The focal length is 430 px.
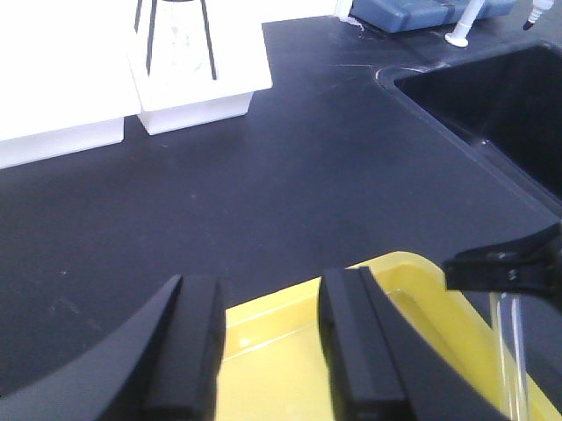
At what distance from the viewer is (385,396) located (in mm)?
73

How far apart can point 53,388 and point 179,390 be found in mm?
21

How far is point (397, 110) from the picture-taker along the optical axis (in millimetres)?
628

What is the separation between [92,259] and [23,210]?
0.277 feet

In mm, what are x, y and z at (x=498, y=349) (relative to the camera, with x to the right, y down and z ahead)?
(160, 112, 311)

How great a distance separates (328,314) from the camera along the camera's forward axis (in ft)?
0.330

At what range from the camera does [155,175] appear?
451 millimetres

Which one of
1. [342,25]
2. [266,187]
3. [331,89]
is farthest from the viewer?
[342,25]

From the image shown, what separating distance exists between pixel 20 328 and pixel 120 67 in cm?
24.6

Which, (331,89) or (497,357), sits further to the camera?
(331,89)

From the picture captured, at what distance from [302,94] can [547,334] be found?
40.2 cm

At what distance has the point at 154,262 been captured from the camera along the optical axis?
0.379m

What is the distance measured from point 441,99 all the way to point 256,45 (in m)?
0.465

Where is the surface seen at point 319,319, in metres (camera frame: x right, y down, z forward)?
(0.012, 0.034, 0.116)

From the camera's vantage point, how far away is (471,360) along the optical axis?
0.363 metres

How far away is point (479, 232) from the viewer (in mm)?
484

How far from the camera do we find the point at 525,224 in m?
0.507

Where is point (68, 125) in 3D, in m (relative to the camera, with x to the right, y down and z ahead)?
(-0.185, -0.061, 0.395)

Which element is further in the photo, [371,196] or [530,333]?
[371,196]

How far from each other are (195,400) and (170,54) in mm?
501

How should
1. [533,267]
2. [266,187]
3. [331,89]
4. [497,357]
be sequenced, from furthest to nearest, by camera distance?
[331,89] → [266,187] → [497,357] → [533,267]

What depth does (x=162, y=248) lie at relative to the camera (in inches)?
15.38

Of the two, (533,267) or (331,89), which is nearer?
(533,267)
